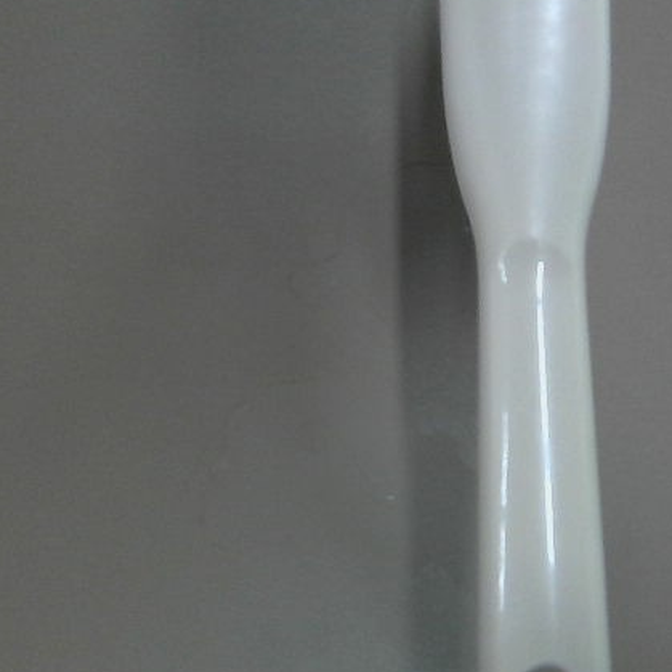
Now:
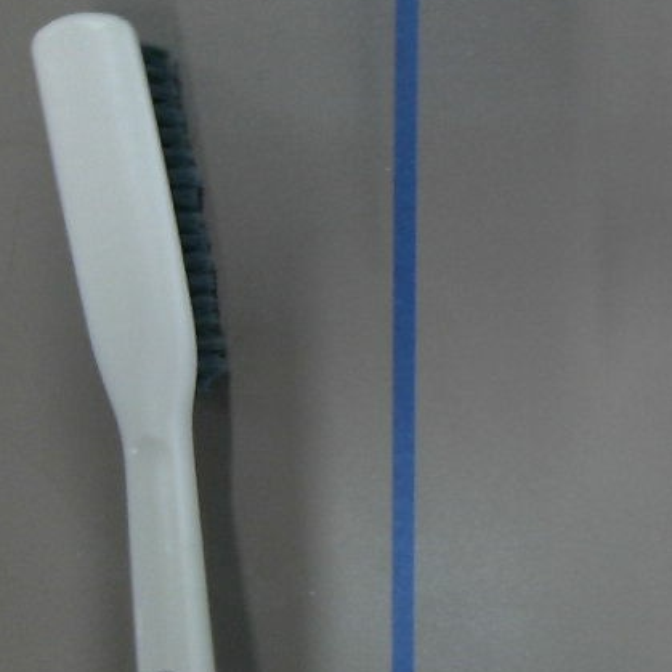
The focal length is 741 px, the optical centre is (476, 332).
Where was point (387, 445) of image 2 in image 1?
out of view
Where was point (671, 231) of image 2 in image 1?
out of view
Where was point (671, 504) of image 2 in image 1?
out of view
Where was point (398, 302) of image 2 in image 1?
out of view
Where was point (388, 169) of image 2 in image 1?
out of view
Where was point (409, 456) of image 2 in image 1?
out of view
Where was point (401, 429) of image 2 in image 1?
out of view
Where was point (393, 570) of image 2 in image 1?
out of view
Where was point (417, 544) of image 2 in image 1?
out of view
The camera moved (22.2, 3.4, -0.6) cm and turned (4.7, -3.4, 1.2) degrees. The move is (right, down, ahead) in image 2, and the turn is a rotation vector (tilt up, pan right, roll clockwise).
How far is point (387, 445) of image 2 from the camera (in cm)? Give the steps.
Same point in image 1: out of view, so can't triangulate
Estimated depth ≈ 33.3 cm
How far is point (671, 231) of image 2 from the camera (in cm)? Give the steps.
Same point in image 1: out of view, so can't triangulate
Estimated depth ≈ 33.5 cm
